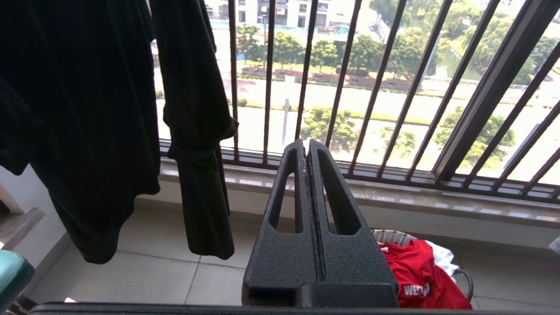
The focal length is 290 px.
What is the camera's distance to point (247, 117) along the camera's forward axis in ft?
3.740

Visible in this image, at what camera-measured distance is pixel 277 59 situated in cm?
96.1

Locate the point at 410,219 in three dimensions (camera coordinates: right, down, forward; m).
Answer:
(0.577, 0.255, 1.241)

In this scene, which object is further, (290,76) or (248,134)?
(248,134)

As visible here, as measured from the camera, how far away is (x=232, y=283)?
1.154 meters

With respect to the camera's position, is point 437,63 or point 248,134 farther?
point 248,134

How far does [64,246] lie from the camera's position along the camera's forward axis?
3.872 ft

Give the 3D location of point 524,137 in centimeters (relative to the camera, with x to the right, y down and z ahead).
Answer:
(94.1, -9.3, 107.4)

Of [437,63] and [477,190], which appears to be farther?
[477,190]

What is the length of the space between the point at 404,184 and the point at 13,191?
1.451 metres

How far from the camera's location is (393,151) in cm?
118.4

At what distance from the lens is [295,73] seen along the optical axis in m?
0.991

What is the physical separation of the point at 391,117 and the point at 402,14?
366 millimetres

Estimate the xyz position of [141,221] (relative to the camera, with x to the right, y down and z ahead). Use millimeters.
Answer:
(-641, 280, 1324)

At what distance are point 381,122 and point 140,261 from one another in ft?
3.726

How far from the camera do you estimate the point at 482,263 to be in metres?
1.287

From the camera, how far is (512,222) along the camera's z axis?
1.186m

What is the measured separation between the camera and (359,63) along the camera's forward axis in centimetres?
94.5

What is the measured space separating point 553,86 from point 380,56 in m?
0.590

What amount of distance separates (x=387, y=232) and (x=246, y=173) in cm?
61.8

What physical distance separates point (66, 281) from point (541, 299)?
1943mm
